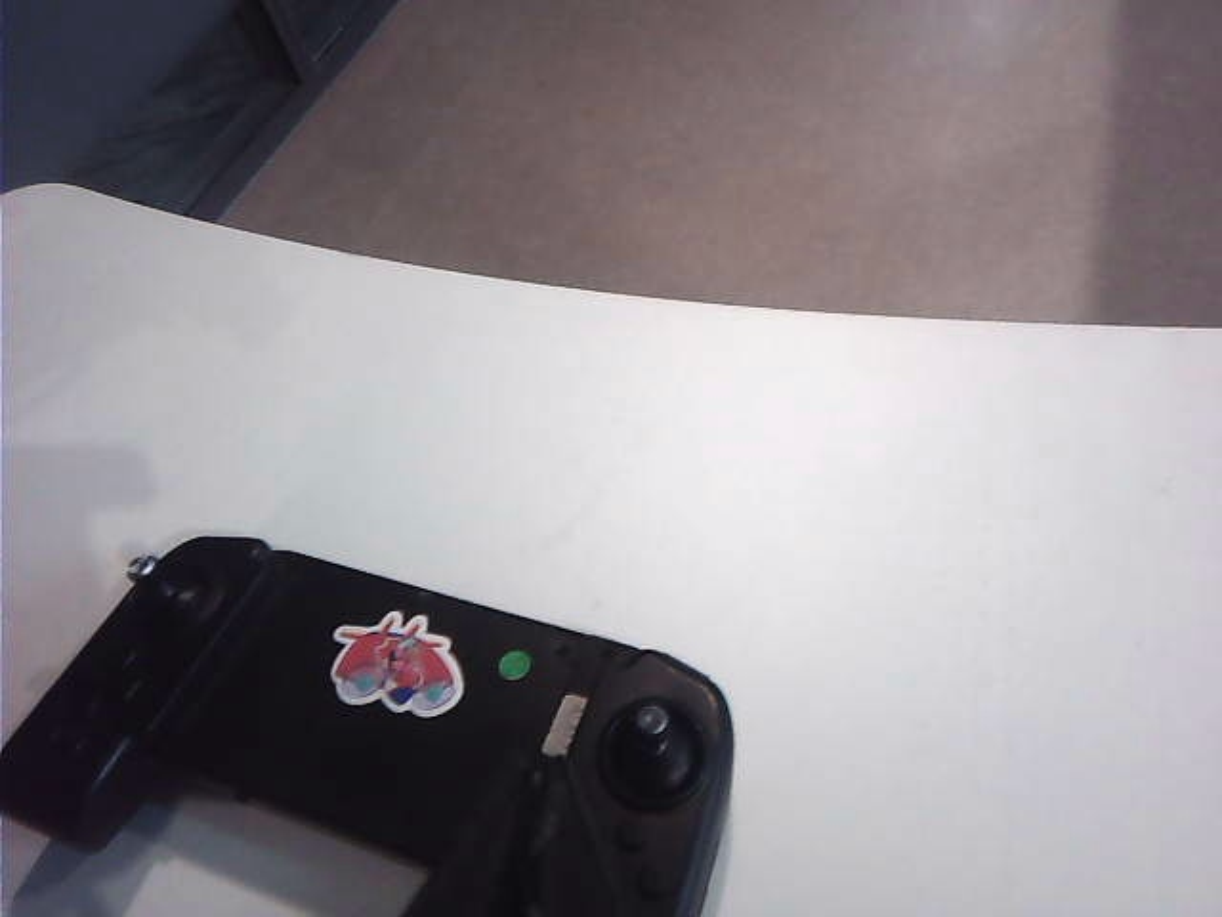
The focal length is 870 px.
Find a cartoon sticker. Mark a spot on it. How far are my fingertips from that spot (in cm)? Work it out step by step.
Where the fingertips would meet: pixel (540, 793), depth ≈ 9.6 cm
Cartoon sticker: pixel (396, 663), depth ≈ 28.0 cm
Forward = object depth - fingertip depth = 28.0 - 9.6 = 18.4 cm
Right of the fingertips ≈ -6.4 cm
Down from the fingertips ≈ 3.0 cm
Total distance = √(forward² + right² + down²) = √(18.4² + (-6.4)² + 3.0²) = 19.7 cm
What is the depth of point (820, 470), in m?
0.33
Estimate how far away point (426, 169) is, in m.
1.69
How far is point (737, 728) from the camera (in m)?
0.28
